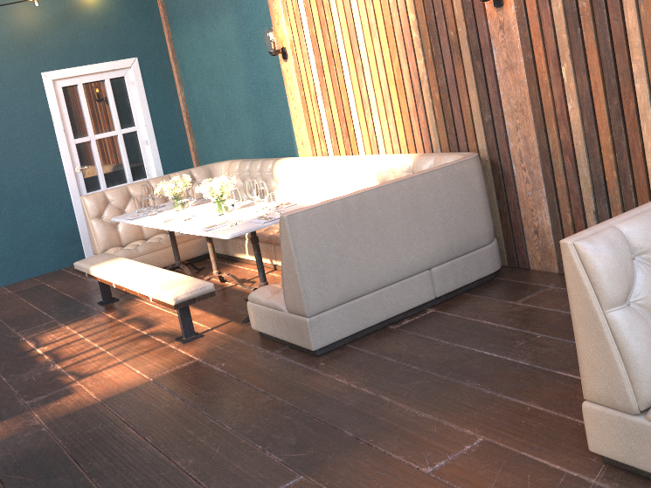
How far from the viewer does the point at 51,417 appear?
4.49 m

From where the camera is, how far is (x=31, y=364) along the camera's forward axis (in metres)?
5.55

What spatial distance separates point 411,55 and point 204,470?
136 inches

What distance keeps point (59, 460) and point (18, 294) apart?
4465 millimetres

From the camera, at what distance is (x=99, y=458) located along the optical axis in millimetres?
3846

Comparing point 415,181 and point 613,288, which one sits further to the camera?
point 415,181

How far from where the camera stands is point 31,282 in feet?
27.7

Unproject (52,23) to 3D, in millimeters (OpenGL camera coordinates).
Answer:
(-3087, 2495, -8554)

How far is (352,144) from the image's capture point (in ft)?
21.8

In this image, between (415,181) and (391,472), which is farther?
(415,181)

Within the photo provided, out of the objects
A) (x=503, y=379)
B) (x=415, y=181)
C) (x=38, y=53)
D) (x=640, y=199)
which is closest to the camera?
(x=503, y=379)

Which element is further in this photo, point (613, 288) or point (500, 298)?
point (500, 298)

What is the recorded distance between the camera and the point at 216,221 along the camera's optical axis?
5777 millimetres

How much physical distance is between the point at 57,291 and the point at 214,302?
2.39 m

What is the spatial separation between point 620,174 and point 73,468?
11.0 ft

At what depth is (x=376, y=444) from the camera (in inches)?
135

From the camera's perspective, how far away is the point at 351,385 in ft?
13.4

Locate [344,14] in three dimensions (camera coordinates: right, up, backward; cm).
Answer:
(16, 189, -621)

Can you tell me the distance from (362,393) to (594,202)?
6.35ft

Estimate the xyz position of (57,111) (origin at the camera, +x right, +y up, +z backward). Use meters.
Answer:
(-3.04, 1.50, -8.67)

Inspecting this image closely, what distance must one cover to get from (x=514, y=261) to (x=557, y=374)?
182cm

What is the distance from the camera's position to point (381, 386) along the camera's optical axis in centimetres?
399

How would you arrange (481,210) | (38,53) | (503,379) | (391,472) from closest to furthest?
(391,472) → (503,379) → (481,210) → (38,53)
